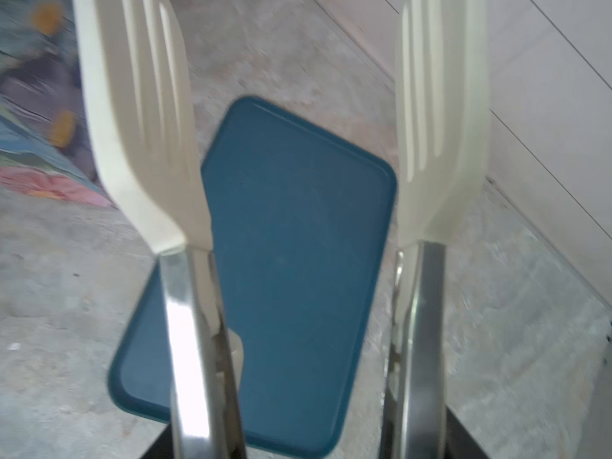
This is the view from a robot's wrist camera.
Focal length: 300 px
Tell me the sideways distance I'd have to cover to line up with the dark teal tray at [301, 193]. -> Maybe 0.5 centimeters left.
Find the distance between the dark teal tray and the camera. -> I'd estimate 41.2 centimeters.
